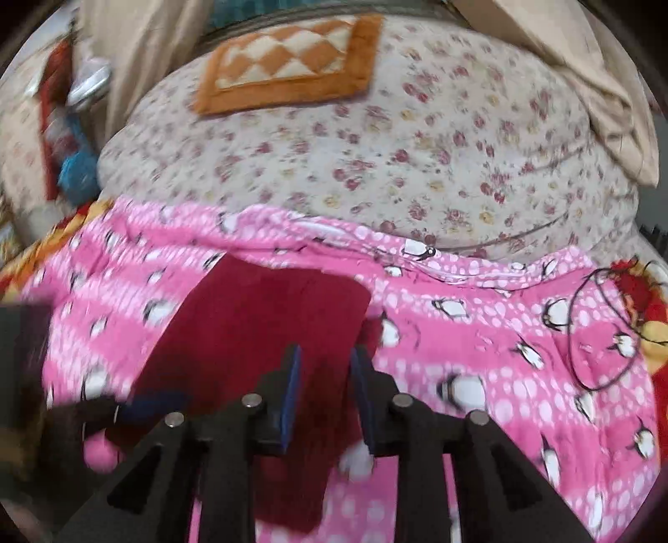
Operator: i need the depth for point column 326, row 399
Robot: around 6.3 in
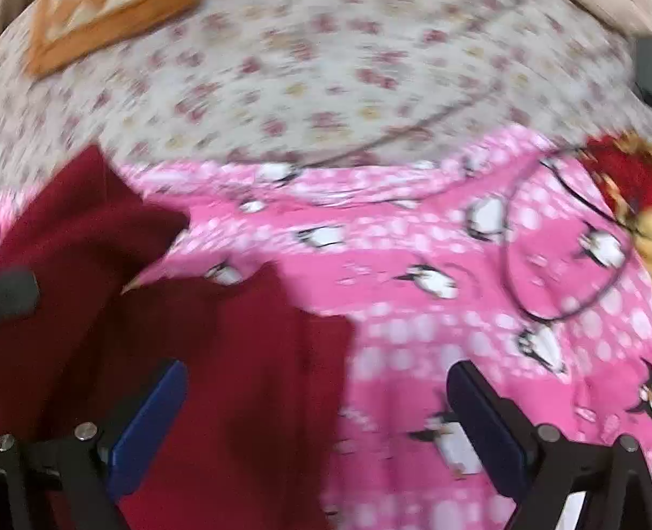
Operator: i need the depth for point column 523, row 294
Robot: around 9.4 in
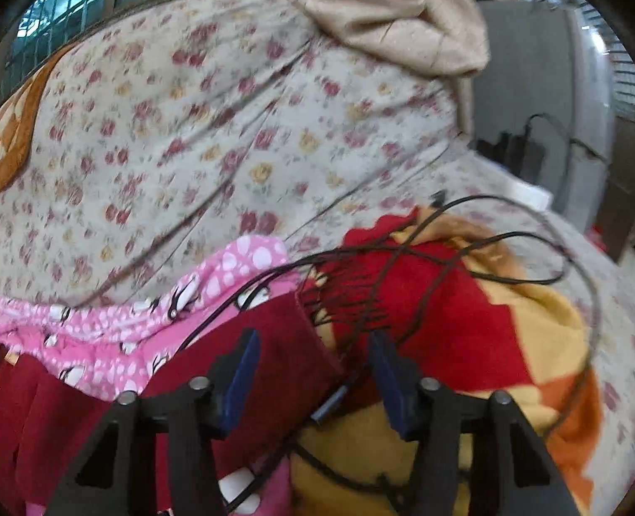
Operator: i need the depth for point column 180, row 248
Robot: around 10.1 in
